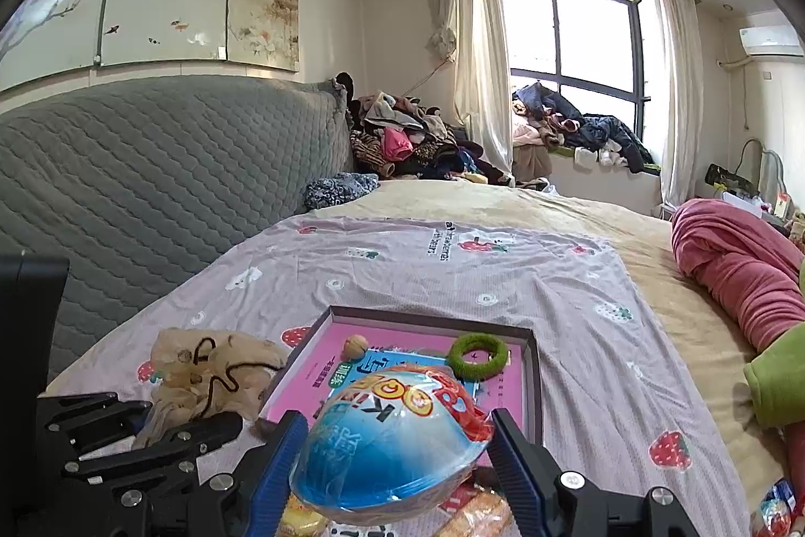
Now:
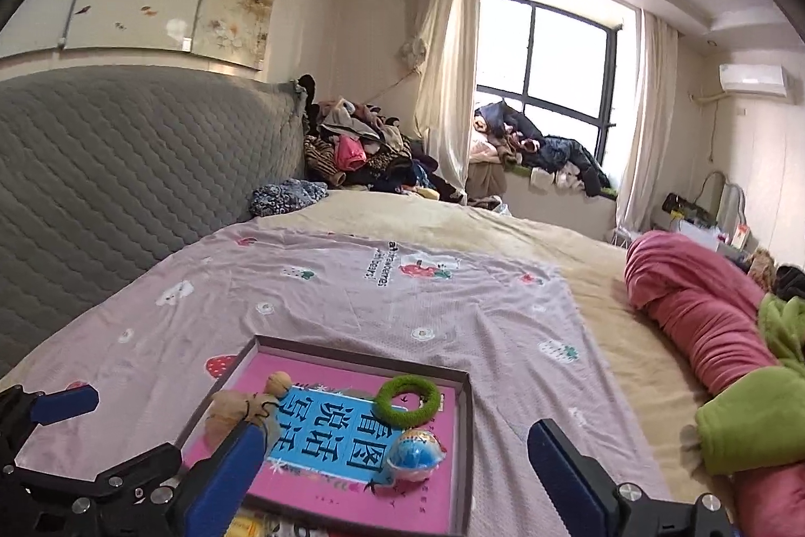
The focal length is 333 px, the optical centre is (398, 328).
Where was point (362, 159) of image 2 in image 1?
[409, 149]
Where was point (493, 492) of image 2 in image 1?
[560, 435]
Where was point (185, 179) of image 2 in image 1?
[240, 177]
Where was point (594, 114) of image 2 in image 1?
[629, 89]
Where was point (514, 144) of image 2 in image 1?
[555, 124]
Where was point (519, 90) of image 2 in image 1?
[552, 70]
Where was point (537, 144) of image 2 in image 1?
[577, 123]
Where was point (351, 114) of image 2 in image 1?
[393, 107]
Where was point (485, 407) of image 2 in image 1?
[549, 361]
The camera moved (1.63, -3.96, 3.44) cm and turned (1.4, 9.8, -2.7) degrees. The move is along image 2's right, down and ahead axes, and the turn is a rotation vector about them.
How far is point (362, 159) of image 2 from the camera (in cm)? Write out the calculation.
Match in image 1: (409, 149)
Lens distortion: too large to triangulate
Depth ~ 155.4 cm
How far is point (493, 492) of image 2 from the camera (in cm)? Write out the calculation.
Match in image 1: (560, 435)
Lens distortion: too large to triangulate
Depth ~ 31.0 cm
